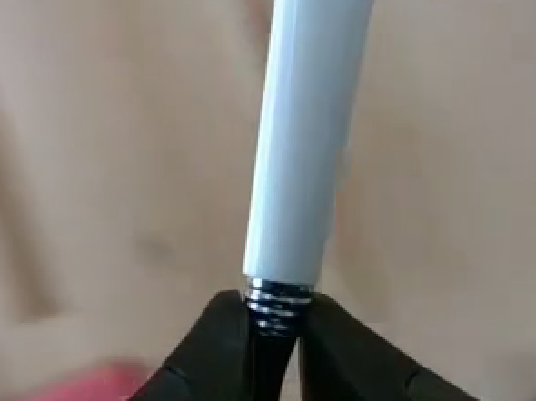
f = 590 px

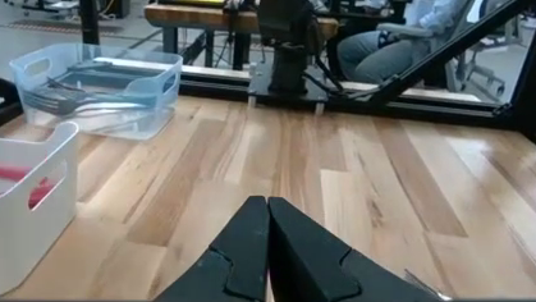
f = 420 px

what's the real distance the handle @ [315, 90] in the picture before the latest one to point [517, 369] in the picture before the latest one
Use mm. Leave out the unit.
117
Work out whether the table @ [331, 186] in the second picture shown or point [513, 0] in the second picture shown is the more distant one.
point [513, 0] in the second picture shown
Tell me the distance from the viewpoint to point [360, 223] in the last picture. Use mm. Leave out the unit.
401
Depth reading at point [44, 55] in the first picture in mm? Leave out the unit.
185
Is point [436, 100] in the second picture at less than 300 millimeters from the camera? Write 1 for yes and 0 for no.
0
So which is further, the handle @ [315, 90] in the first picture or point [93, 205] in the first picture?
point [93, 205] in the first picture
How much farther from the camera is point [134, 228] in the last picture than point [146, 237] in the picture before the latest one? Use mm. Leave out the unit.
171
